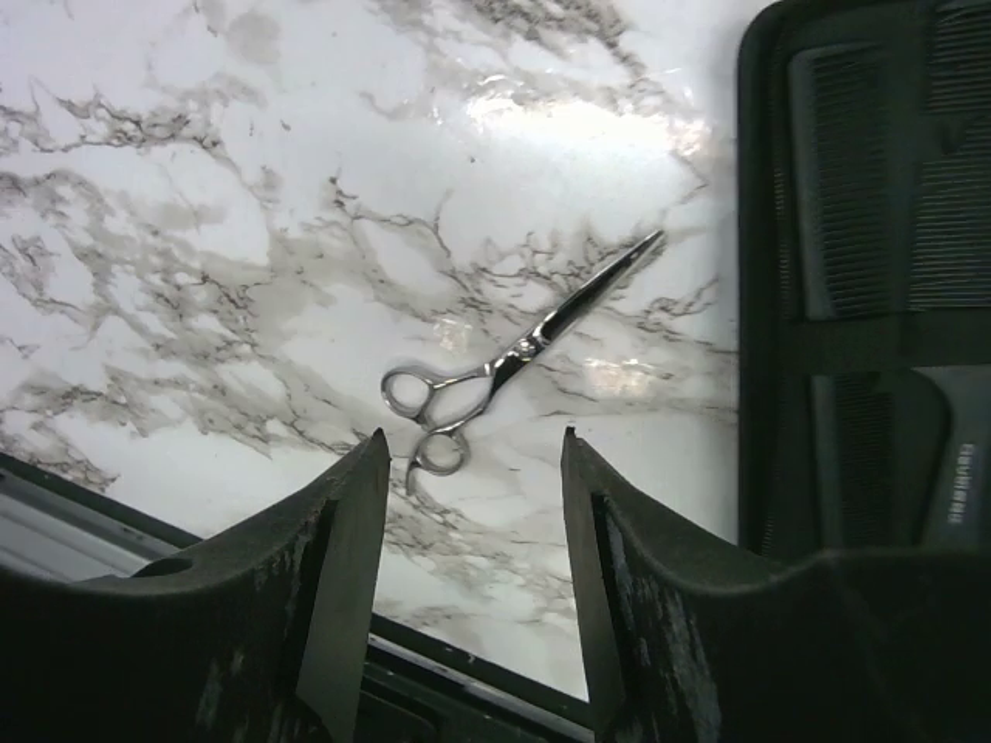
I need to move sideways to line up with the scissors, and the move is 2.9 cm to the right.
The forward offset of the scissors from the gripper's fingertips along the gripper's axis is 10.0 cm.
